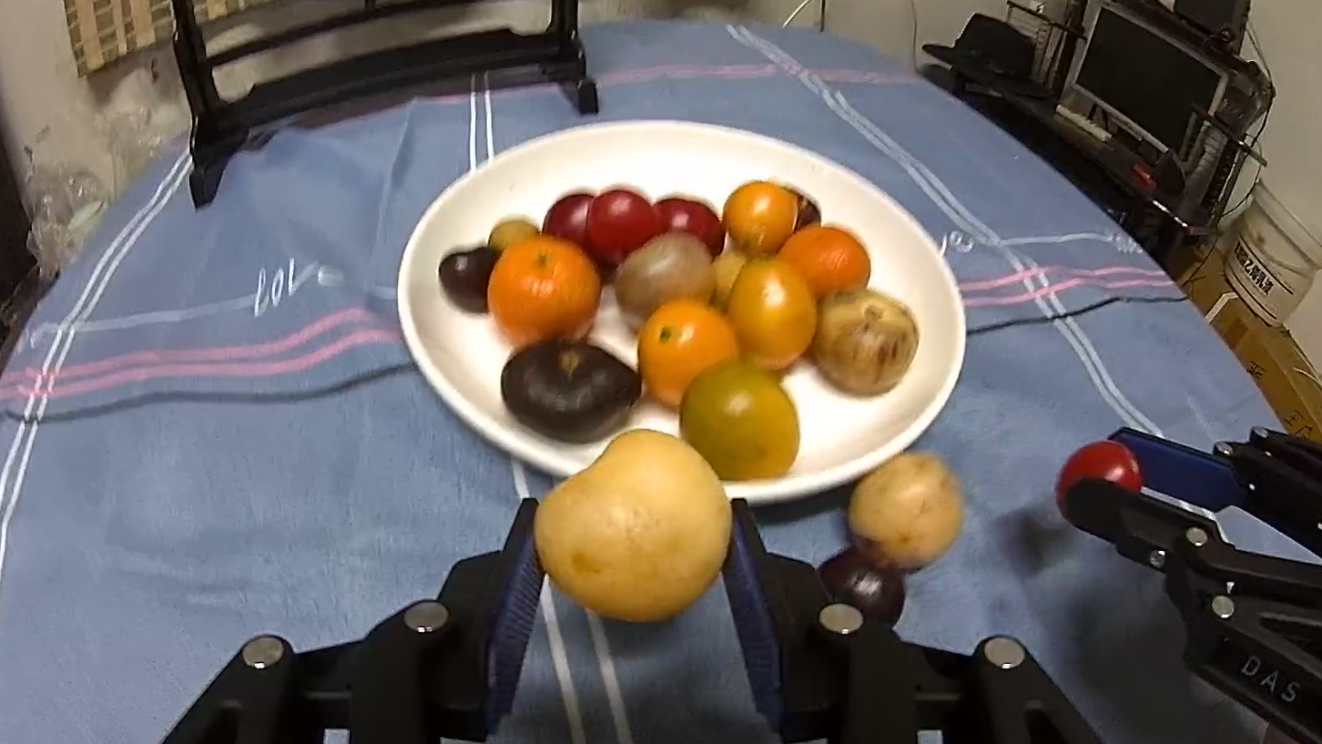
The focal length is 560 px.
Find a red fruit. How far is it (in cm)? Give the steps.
Pixel: (623, 220)
Endpoints: (587, 245), (648, 201)
Apparent size = √((648 − 587)² + (245 − 201)²) = 75 px
Actual size ≈ 3.1 cm
Depth = focal length × actual size ÷ apparent size = 560 × 3.1 ÷ 75 = 23.1 cm
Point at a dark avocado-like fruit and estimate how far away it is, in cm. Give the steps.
Pixel: (466, 270)
Endpoints: (458, 307), (471, 249)
Apparent size = √((471 − 458)² + (307 − 249)²) = 59 px
Actual size ≈ 2.5 cm
Depth = focal length × actual size ÷ apparent size = 560 × 2.5 ÷ 59 = 23.7 cm
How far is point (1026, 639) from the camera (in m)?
0.148
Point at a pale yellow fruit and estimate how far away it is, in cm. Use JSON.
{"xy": [633, 533], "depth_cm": 9.4}
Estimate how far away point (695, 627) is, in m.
0.161
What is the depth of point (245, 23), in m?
0.752
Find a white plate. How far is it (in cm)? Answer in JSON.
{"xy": [512, 188], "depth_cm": 29.1}
